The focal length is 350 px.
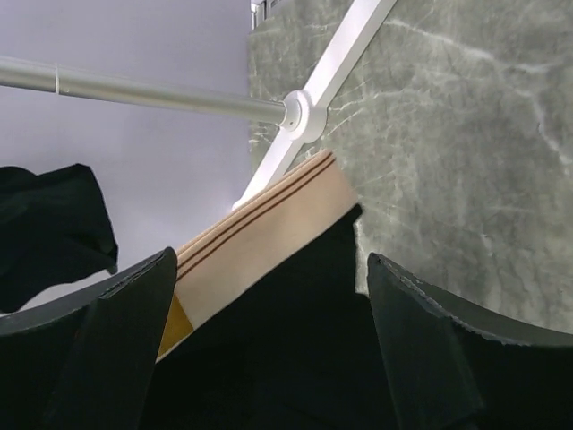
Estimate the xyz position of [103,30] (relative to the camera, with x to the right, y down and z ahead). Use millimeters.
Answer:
(-227, -233, 433)

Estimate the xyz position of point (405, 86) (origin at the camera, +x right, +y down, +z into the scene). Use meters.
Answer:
(0.108, -0.118, 0.313)

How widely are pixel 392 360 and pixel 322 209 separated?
0.092 m

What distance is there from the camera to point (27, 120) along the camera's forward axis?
1.292 ft

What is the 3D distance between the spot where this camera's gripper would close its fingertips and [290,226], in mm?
36

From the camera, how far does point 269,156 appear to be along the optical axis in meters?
0.458

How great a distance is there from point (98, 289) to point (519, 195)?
0.261 meters

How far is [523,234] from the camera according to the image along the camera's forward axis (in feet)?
0.788

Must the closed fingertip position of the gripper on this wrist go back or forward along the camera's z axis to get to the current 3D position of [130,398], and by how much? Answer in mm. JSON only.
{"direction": "back", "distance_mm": 43}

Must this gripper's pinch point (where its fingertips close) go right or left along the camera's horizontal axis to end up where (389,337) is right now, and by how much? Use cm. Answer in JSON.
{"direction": "right", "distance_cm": 4.1}

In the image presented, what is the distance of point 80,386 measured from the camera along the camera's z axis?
0.265ft

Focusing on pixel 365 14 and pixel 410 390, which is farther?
pixel 365 14

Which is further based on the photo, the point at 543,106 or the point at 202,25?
the point at 202,25

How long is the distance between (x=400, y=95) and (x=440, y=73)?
0.129 ft

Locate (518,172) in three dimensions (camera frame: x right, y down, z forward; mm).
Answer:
(162, -31, 241)

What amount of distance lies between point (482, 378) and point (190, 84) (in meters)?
0.512

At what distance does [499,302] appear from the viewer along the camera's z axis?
0.254 m

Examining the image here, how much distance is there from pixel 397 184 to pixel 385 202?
22 millimetres

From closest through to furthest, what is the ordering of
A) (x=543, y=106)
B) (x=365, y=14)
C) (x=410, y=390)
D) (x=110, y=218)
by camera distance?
(x=410, y=390), (x=543, y=106), (x=365, y=14), (x=110, y=218)

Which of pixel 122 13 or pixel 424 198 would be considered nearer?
pixel 424 198

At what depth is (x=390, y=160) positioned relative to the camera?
1.078ft

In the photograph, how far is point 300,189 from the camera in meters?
0.183

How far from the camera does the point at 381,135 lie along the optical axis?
33.6 centimetres

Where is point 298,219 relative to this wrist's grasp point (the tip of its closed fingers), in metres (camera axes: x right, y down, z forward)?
(0.013, -0.016, 0.034)

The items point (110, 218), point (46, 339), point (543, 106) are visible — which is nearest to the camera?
point (46, 339)

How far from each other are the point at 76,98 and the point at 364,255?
0.385 meters

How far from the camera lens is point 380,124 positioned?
1.106ft
